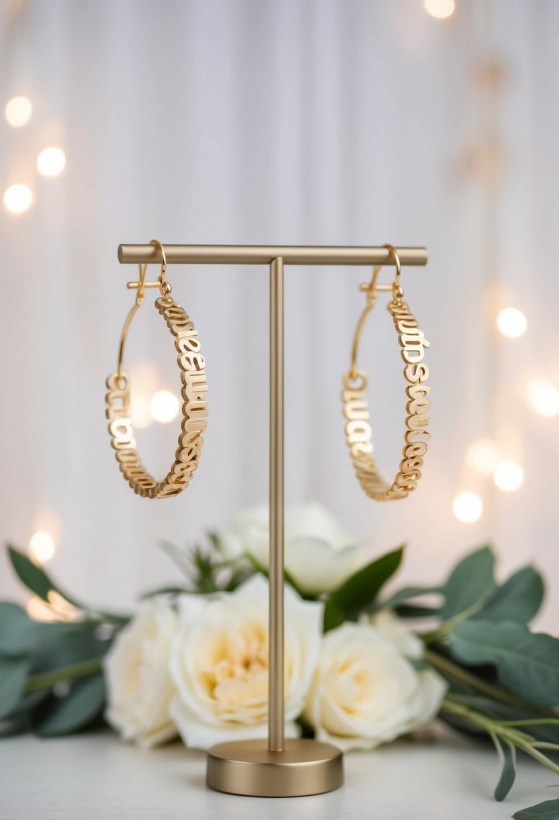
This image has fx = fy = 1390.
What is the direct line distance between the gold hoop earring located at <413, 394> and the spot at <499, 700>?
Around 118 millimeters

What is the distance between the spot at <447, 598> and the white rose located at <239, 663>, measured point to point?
Around 81 millimeters

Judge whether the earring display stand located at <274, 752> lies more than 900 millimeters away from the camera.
No

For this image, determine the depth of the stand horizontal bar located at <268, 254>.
Around 384 millimeters

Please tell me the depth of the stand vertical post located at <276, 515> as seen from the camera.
Around 381 millimeters

